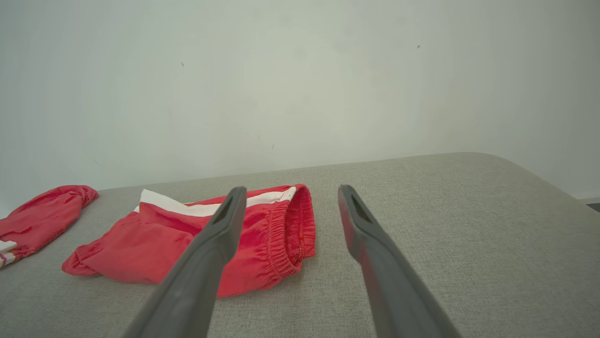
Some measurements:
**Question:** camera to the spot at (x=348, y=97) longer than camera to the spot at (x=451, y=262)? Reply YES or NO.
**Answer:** YES

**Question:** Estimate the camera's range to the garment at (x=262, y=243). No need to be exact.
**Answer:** around 22 cm

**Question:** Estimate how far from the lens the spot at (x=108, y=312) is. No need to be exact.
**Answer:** around 24 cm

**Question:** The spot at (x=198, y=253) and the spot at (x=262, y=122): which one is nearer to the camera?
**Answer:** the spot at (x=198, y=253)

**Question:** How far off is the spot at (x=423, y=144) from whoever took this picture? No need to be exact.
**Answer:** around 63 cm

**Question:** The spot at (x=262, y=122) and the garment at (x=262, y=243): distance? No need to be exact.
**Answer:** around 48 cm

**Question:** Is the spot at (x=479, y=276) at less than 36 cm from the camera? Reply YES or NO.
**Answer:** YES

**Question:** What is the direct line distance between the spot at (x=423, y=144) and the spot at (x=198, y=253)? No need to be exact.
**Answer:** around 69 cm

